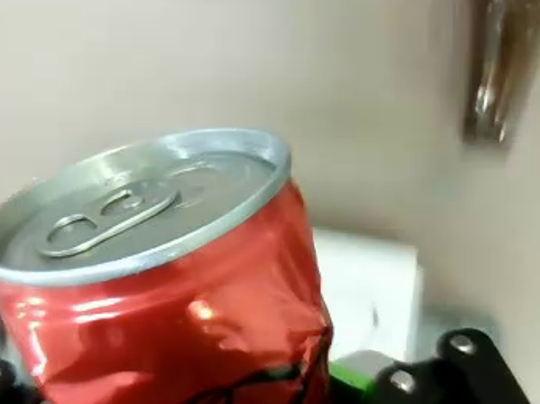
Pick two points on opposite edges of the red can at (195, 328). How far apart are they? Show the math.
Actual span ≈ 5.7 cm
Opposite edges: (30, 369), (322, 298)
Span in pixels = √((322 − 30)² + (369 − 298)²) = 301 px
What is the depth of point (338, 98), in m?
0.282
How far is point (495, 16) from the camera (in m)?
0.214
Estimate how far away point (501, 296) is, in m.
0.314
